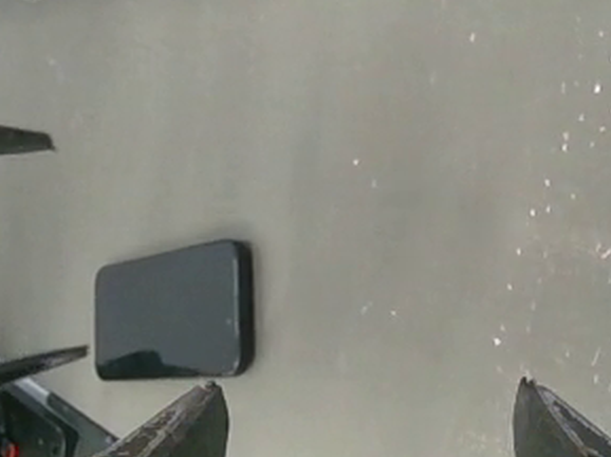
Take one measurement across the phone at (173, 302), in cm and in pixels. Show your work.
Real span ≈ 7.1 cm
Edge pixels: (172, 249), (175, 376)
Span in pixels = √((175 − 172)² + (376 − 249)²) = 127 px
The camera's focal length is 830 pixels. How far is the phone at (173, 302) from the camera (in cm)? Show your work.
Distance = focal length × real span ÷ span in pixels = 830 × 7.1 ÷ 127 = 46.4 cm
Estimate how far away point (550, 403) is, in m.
0.132
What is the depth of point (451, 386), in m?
0.341
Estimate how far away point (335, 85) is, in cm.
39.2
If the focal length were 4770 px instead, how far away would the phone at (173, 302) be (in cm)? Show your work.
Distance = focal length × real span ÷ span in pixels = 4770 × 7.1 ÷ 127 = 266.7 cm
